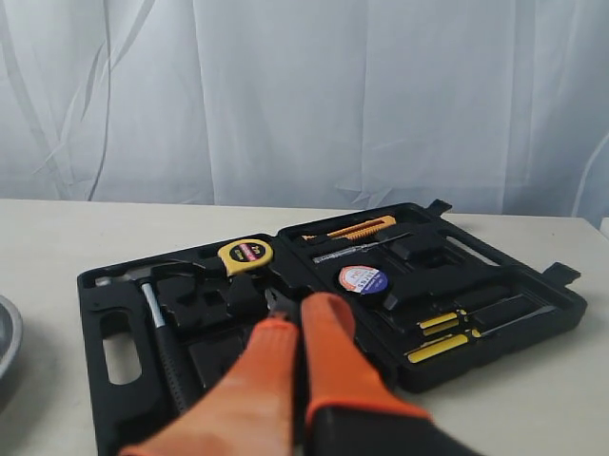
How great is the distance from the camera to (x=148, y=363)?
35.4cm

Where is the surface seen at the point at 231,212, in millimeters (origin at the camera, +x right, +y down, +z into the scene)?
(-103, 4, 673)

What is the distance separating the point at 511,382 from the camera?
15.05 inches

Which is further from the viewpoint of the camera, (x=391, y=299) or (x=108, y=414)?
(x=391, y=299)

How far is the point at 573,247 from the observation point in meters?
0.588

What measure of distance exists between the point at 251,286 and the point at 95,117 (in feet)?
1.428

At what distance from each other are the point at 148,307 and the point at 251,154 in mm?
360

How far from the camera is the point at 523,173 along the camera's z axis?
2.348 feet

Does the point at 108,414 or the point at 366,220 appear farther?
the point at 366,220

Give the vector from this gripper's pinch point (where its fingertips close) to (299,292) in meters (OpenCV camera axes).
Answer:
(-0.003, 0.047, 0.330)

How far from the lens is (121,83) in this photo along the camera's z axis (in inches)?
27.66

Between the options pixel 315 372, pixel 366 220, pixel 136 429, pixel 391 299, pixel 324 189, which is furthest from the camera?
pixel 324 189

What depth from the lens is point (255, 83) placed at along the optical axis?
27.27 inches

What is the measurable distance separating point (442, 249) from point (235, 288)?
0.227 metres

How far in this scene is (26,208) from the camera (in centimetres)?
69.2

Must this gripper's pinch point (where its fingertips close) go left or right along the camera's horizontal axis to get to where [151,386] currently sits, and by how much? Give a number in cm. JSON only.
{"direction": "left", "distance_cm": 10.6}

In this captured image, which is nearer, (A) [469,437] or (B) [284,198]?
(A) [469,437]

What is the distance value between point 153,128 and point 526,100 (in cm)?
55.3

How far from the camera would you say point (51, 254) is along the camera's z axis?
57.3cm

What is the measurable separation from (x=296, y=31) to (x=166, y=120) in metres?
0.237

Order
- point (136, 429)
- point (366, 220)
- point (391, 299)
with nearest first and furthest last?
point (136, 429) → point (391, 299) → point (366, 220)

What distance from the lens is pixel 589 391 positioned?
37.2 cm

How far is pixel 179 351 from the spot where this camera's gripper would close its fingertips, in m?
0.281

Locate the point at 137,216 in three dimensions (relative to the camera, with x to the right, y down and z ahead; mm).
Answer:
(-234, 9, 666)

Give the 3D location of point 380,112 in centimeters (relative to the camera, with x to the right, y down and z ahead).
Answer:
(11.4, -14.5, 69.9)

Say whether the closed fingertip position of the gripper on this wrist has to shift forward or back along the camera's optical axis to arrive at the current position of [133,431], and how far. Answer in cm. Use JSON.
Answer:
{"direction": "forward", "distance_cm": 18.3}

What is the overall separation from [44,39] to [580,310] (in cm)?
75.7
